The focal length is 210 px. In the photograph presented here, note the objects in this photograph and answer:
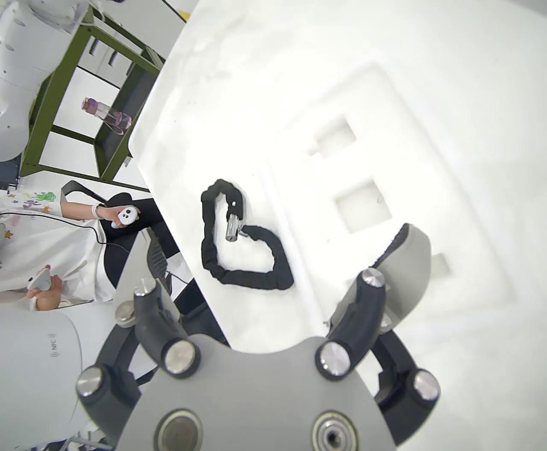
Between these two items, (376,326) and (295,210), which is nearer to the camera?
(376,326)

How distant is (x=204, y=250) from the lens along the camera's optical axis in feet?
1.248

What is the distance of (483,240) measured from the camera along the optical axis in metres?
0.168

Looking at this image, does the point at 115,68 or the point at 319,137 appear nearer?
the point at 319,137

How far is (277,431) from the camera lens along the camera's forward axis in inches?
1.73

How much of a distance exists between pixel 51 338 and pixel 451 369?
547 mm

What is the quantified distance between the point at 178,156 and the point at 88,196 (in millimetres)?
817

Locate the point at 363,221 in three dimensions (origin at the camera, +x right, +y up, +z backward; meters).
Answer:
(0.110, -0.005, -0.225)

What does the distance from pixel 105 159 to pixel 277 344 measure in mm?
1351

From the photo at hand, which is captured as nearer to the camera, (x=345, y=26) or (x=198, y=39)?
(x=345, y=26)

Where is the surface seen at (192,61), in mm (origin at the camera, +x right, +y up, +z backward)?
(-174, 380, -482)

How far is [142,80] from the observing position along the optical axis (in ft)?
3.397

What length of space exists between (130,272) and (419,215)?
0.799 ft

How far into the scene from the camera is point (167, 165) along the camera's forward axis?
1.661ft

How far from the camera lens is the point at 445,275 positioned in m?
0.182

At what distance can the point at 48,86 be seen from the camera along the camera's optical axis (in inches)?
27.79

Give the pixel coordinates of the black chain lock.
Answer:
[247, 277]

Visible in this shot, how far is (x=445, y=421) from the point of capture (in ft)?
0.619
